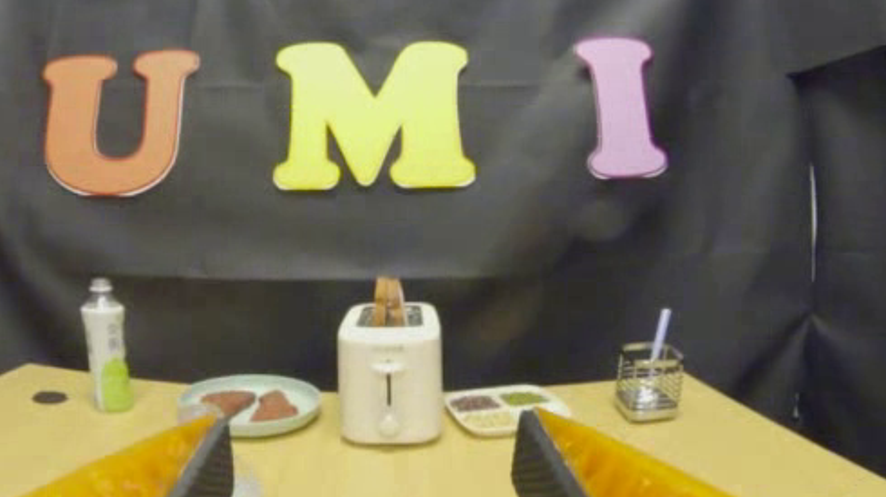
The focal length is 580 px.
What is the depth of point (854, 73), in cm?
79.3
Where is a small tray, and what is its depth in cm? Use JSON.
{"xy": [499, 409], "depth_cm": 70.1}
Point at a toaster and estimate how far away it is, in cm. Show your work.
Pixel: (391, 373)
Endpoints: (338, 375), (439, 371)
Apparent size = √((439 - 338)² + (375 - 371)²) = 101 px
Real size ≈ 11.6 cm
Distance = focal length × real size / apparent size = 580 × 11.6 / 101 = 66.6 cm
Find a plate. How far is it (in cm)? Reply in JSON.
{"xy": [243, 420], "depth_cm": 65.1}
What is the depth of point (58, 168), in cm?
92.6
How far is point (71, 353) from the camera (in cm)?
89.3
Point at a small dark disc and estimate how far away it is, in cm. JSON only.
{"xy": [49, 398], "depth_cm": 69.2}
